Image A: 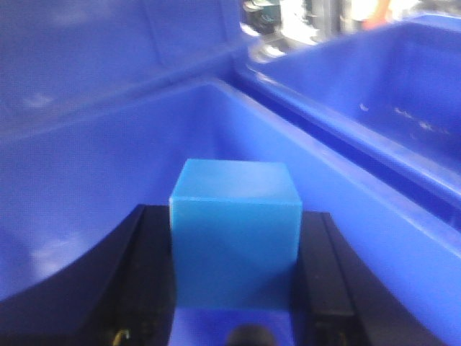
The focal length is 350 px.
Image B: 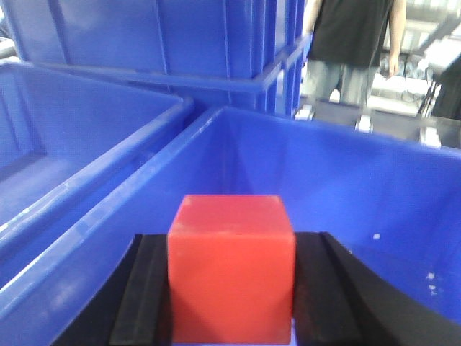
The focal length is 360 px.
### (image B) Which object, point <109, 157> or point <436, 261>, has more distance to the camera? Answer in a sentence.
I'd go with point <436, 261>.

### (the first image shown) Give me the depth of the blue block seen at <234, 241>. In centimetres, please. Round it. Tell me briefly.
Close to 10 centimetres.

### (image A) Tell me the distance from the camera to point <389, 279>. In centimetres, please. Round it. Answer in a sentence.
I'd say 27 centimetres.

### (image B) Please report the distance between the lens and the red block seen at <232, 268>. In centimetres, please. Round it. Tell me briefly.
Approximately 10 centimetres.

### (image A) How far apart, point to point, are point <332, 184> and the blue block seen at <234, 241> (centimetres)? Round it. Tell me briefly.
Straight line: 22 centimetres.

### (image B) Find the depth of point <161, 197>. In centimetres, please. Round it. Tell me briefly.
Somewhere near 36 centimetres.

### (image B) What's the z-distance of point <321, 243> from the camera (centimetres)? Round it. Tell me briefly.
About 10 centimetres from the camera.

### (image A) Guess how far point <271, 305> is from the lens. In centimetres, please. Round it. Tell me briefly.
Estimated at 11 centimetres.

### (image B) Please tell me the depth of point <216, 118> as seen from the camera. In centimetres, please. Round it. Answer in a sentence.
The depth is 46 centimetres.

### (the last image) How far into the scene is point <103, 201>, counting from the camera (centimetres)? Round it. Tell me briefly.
30 centimetres, roughly.

